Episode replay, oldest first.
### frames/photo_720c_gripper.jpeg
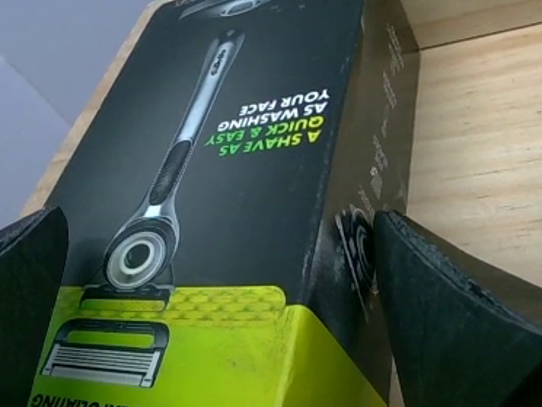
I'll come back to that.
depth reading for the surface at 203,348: 117 millimeters
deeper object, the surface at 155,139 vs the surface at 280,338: The surface at 155,139
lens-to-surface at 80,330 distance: 135 millimeters
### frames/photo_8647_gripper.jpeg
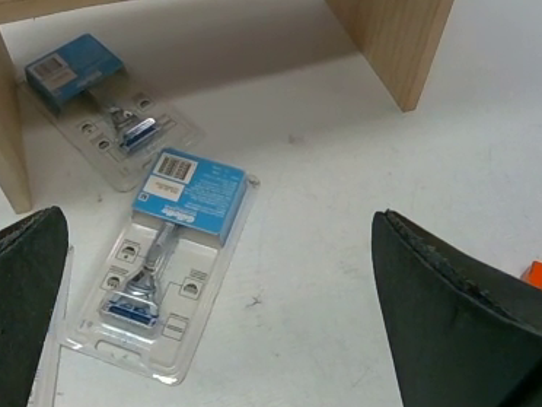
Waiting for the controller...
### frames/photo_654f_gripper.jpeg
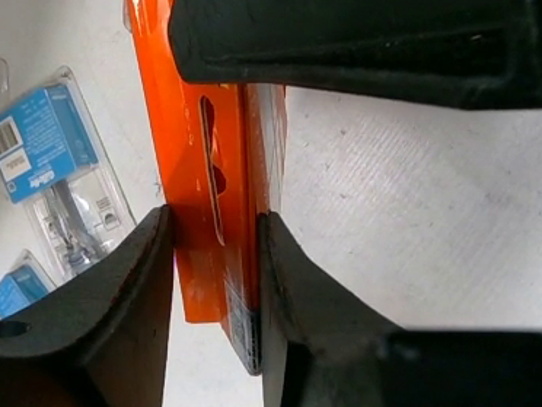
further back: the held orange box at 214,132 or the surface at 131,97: The surface at 131,97
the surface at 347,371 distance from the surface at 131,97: 388 millimeters
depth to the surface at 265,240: 120 millimeters
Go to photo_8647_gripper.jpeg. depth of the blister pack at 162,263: 472 millimeters
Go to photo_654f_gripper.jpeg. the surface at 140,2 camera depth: 121 millimeters
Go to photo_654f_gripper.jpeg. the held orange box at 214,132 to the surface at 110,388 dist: 75 millimeters
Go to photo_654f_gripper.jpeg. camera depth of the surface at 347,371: 45 millimeters
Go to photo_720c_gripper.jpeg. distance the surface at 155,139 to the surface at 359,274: 73 millimeters
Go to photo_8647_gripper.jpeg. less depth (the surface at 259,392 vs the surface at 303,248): The surface at 259,392
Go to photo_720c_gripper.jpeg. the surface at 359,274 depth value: 141 millimeters
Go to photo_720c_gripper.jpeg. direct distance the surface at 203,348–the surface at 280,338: 17 millimeters
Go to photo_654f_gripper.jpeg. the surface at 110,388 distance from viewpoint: 70 millimeters
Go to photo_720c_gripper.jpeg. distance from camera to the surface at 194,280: 129 millimeters
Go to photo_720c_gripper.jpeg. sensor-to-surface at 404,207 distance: 181 millimeters
